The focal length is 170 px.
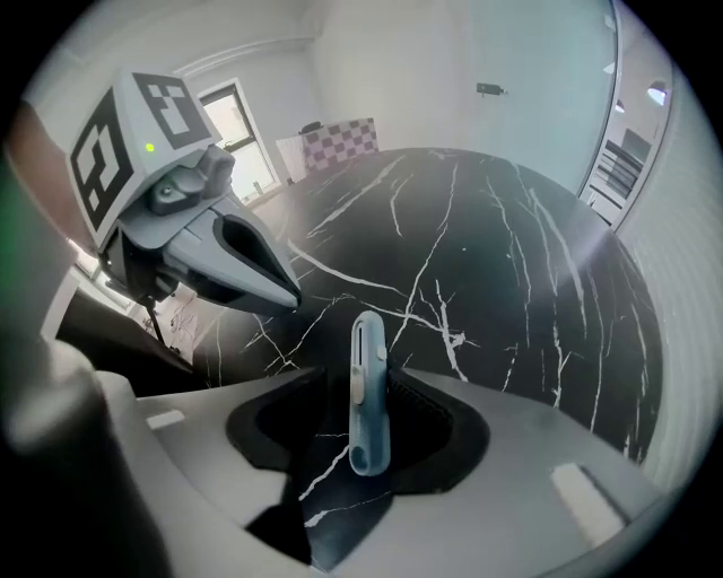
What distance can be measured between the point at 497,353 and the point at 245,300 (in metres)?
0.195

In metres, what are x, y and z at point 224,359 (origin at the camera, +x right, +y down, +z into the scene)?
(-0.146, 0.079, 0.144)

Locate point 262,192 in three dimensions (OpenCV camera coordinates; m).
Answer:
(-1.642, -1.546, 2.387)

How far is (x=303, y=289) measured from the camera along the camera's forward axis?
0.179 metres

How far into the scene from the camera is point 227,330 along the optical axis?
0.165 metres

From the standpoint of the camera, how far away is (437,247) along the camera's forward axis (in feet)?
0.594

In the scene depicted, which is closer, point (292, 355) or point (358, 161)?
point (292, 355)

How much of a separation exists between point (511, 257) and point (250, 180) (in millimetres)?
3304

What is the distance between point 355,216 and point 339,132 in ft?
4.311

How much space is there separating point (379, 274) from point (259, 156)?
10.601 ft

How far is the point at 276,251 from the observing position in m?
0.142

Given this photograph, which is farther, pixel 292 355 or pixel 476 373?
pixel 292 355

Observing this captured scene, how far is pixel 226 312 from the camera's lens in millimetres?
182

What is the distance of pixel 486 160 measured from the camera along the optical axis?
0.336m

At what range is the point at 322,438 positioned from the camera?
0.097 m

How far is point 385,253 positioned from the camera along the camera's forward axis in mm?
189

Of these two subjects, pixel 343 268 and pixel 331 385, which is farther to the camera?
pixel 343 268

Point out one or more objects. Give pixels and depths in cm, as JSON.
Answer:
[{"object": "black marble desk", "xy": [510, 248], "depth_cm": 16.4}, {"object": "utility knife", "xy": [369, 412], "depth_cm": 9.2}]
